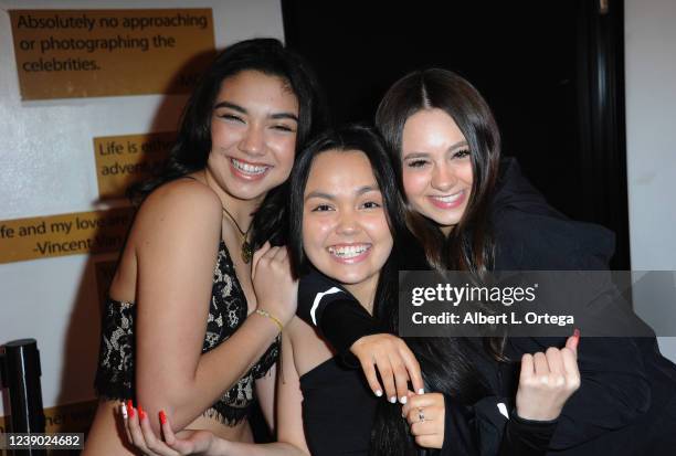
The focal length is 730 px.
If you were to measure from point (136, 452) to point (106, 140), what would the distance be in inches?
51.7

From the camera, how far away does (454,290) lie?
5.21ft

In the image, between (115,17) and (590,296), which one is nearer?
(590,296)

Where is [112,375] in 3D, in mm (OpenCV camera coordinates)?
(-515, 337, 1653)

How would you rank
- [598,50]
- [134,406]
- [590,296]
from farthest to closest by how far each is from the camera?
[598,50], [134,406], [590,296]

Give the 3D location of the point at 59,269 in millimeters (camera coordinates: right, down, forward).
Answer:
(-990, 149, 2576)

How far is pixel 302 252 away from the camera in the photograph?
1.64 meters

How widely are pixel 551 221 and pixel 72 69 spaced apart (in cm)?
184

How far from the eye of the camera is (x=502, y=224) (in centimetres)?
148

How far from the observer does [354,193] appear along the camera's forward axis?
5.22 ft

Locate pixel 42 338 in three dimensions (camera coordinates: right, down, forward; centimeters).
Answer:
(-104, 39, 256)

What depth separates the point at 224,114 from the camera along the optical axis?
1.70m

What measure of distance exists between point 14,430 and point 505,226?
1.16 m

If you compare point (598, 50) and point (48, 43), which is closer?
point (48, 43)

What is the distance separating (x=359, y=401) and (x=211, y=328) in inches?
14.3

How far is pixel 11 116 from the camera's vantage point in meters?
2.49

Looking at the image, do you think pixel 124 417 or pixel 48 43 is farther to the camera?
pixel 48 43

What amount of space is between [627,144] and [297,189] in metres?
1.83

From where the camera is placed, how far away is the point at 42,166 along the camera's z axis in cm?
253

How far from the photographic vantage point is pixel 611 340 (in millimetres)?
1377

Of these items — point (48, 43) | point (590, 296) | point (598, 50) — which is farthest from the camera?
point (598, 50)

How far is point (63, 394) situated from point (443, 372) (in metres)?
1.66

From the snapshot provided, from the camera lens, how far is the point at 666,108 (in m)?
2.88
